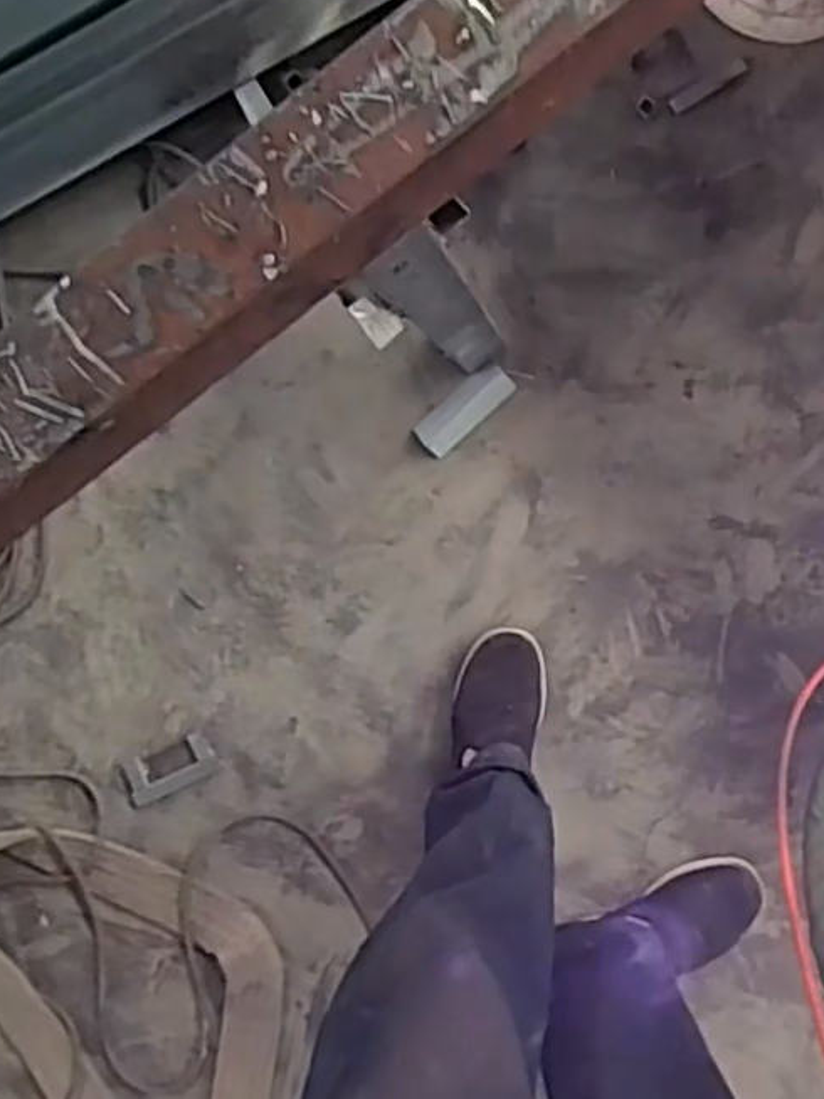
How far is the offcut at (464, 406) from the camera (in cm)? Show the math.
Edge pixels: (422, 447), (504, 371)
True size ≈ 13.8 cm
Size in the image = √((504 − 422)² + (447 − 371)²) = 112 px
Focal length ≈ 990 px
Distance = focal length × true size / size in the image = 990 × 13.8 / 112 = 122.0 cm
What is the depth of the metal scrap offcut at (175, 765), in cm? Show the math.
Edge pixels: (125, 790), (214, 750)
True size ≈ 12.2 cm
Size in the image = √((214 − 125)² + (790 − 750)²) = 98 px
Distance = focal length × true size / size in the image = 990 × 12.2 / 98 = 123.2 cm
